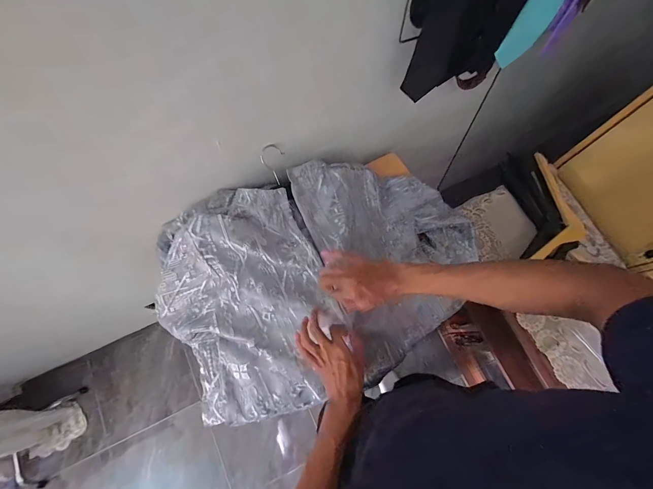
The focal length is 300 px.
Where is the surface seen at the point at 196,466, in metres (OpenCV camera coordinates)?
(-0.531, 0.909, 1.247)

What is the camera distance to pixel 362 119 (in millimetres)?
854

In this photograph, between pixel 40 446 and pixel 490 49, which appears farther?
pixel 40 446

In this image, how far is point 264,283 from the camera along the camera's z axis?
0.592m

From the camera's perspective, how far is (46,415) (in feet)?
4.032

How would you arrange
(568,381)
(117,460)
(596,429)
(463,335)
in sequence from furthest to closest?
1. (117,460)
2. (463,335)
3. (568,381)
4. (596,429)

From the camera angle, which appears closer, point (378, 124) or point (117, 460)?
point (378, 124)

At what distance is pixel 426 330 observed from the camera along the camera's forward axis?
645 mm

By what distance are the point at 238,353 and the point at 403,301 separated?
1.138 ft

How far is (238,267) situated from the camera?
1.978 ft

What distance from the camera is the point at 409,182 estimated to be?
757 mm

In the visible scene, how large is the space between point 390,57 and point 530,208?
1.821 ft

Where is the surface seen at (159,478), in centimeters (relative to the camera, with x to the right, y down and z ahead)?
(-67.6, 94.5, 123.2)

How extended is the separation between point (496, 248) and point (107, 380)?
5.190ft

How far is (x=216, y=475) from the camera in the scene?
1237 millimetres

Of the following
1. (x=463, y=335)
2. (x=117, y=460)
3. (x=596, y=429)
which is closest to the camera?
(x=596, y=429)

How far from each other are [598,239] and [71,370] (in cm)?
194.9

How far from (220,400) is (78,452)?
1.155 metres

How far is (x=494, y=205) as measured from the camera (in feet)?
2.825

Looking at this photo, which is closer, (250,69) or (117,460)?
(250,69)

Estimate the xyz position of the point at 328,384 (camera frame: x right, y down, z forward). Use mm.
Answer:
(3, 226, 490)

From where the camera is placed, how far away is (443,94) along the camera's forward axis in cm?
77.8

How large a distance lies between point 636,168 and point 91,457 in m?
2.203
